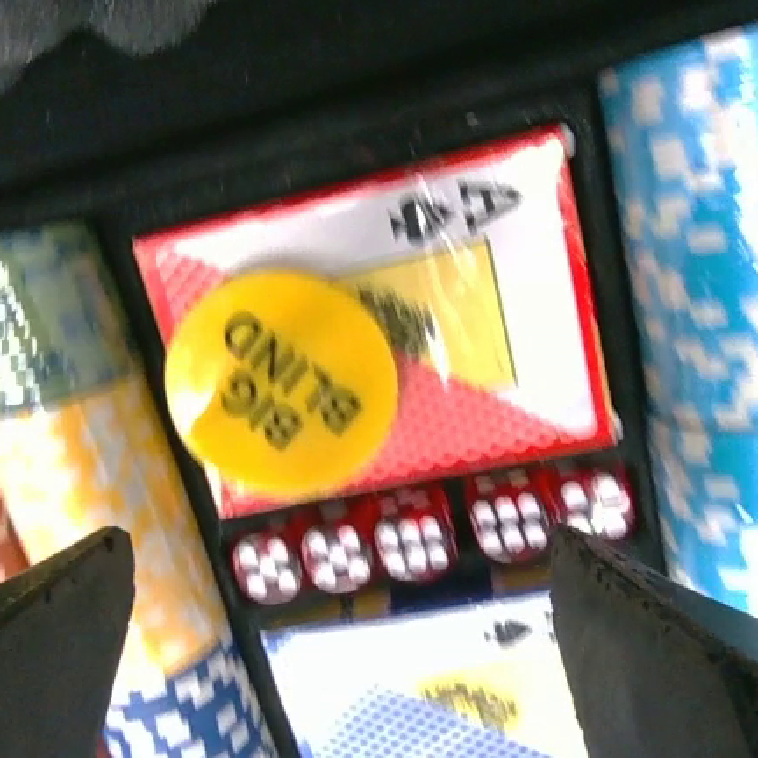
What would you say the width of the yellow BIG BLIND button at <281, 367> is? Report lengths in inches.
1.9

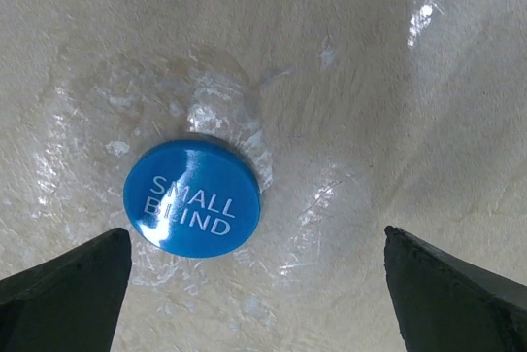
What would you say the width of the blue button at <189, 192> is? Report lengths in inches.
1.9

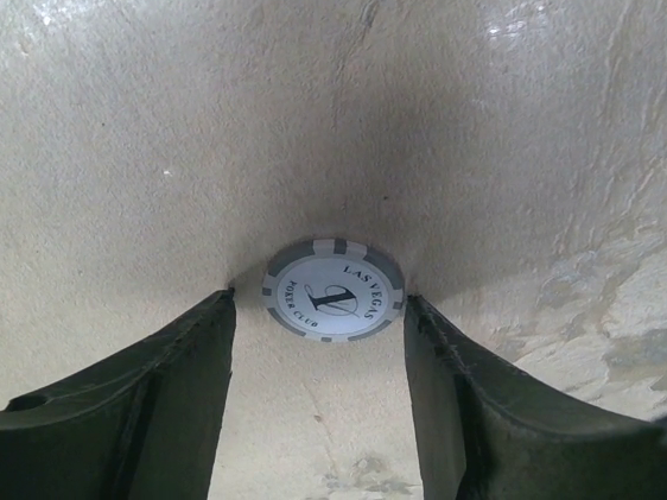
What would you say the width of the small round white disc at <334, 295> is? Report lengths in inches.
1.5

